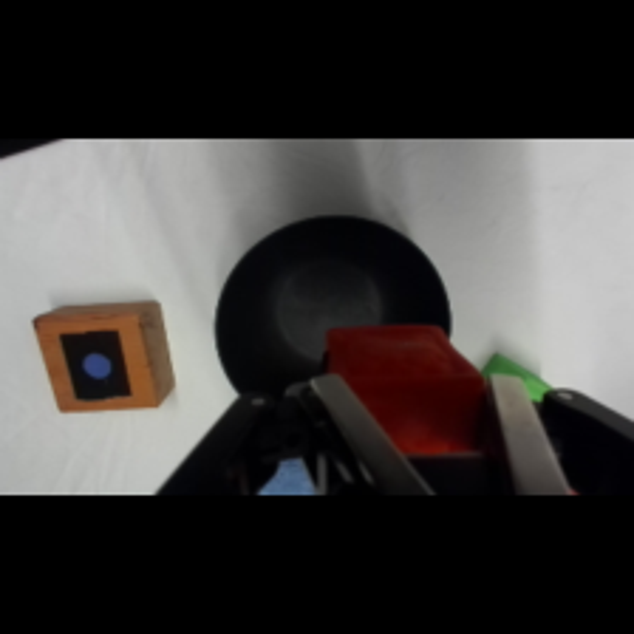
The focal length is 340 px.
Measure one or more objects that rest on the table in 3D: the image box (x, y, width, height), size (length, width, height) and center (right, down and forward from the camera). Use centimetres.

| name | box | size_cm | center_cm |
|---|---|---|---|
| wooden block | [34, 303, 141, 110] | [9.0, 9.0, 3.8] | [-17.9, 3.3, 30.1] |

